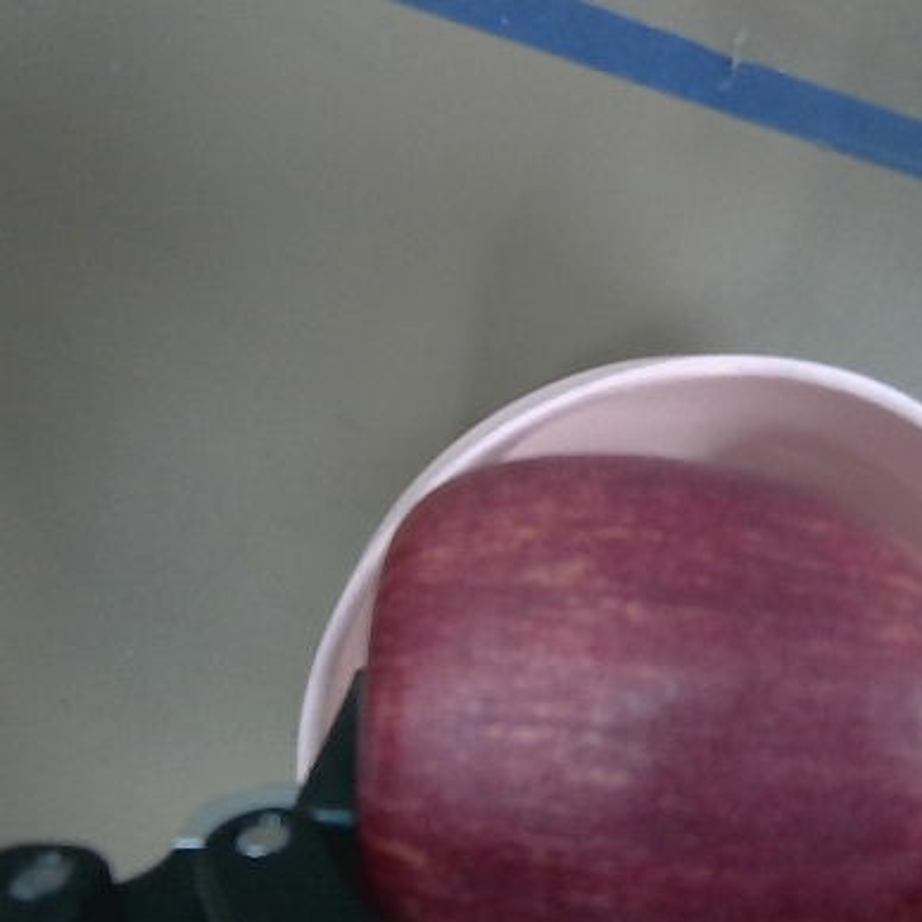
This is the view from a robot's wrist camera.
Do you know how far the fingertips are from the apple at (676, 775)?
approx. 5.3 centimetres
